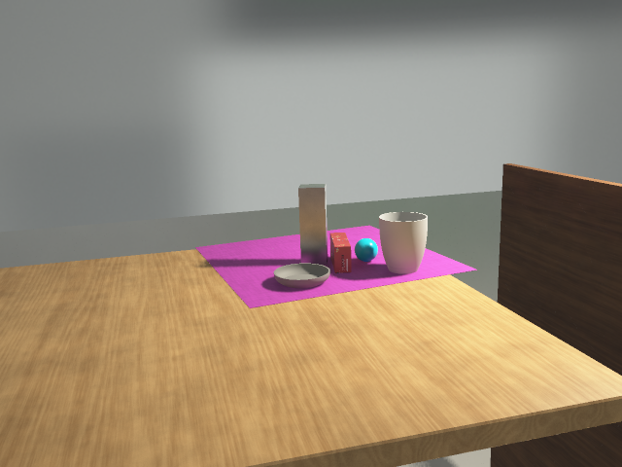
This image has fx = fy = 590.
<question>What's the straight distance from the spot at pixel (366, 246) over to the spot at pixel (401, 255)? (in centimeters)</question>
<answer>9.3</answer>
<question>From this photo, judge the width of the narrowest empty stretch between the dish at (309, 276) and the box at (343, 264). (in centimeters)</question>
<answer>2.3</answer>
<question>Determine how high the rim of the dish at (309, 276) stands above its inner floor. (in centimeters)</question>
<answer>1.6</answer>
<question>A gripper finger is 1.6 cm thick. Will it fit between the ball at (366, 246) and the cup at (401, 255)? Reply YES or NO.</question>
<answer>YES</answer>
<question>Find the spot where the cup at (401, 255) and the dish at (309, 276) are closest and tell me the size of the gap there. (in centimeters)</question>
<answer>10.0</answer>
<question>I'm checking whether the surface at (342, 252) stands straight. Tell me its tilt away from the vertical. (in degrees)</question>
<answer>0</answer>
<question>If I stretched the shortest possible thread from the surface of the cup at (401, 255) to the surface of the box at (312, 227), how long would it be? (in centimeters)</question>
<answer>9.8</answer>
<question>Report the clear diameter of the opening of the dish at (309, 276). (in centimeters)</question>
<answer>8.8</answer>
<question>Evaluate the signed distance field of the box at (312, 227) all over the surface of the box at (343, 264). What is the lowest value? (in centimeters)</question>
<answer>0.6</answer>
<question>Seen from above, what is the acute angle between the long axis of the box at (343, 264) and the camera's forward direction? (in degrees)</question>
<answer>2</answer>
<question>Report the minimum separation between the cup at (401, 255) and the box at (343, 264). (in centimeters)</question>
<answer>5.2</answer>
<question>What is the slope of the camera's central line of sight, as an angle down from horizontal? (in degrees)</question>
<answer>13</answer>
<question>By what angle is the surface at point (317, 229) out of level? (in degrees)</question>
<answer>90</answer>
